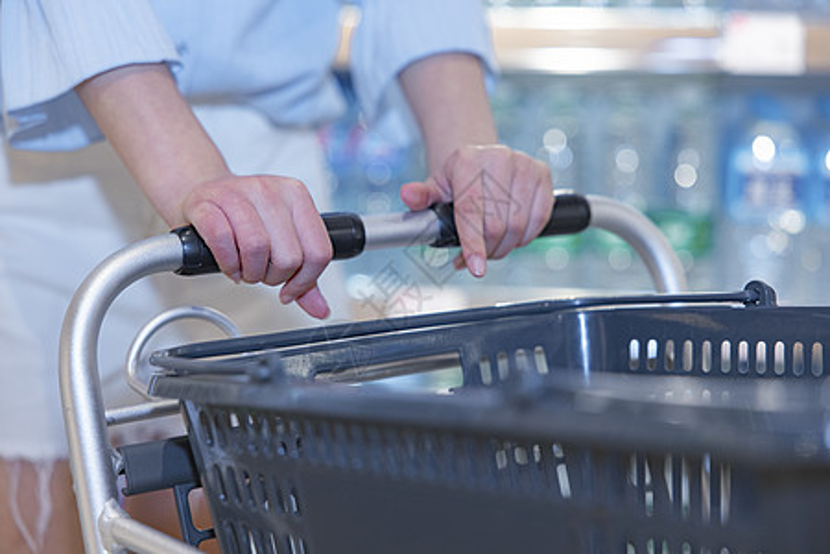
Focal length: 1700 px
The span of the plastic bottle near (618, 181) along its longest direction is 0.21 metres.
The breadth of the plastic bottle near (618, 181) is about 0.06 metres.
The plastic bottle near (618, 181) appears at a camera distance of 1.69 metres.
